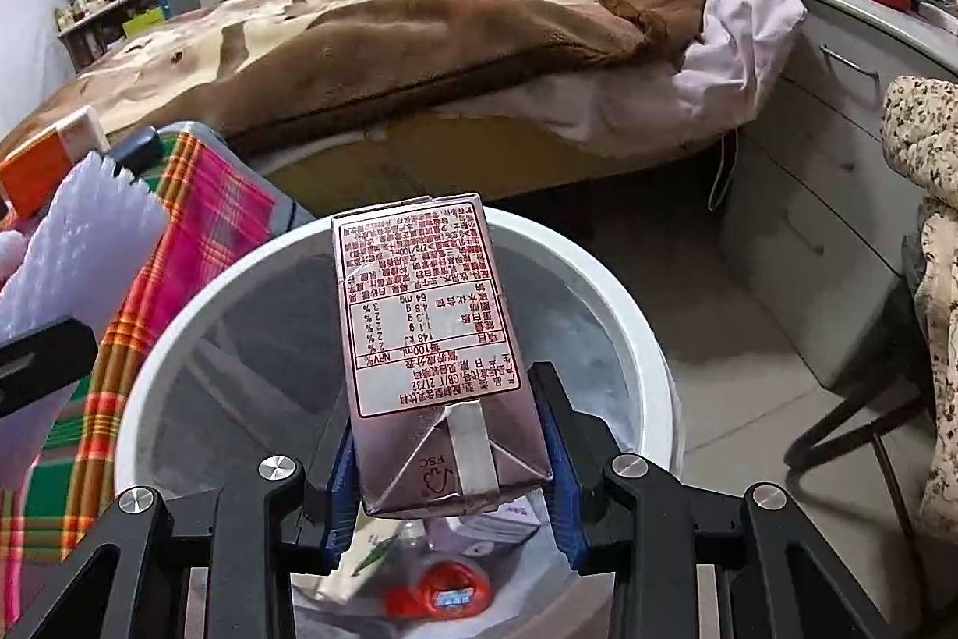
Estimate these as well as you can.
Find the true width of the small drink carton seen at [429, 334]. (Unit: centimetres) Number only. 3.5
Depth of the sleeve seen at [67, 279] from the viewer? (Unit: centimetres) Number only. 10.2
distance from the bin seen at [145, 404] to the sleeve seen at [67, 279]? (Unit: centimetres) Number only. 11.4
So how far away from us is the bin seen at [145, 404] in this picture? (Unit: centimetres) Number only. 18.8
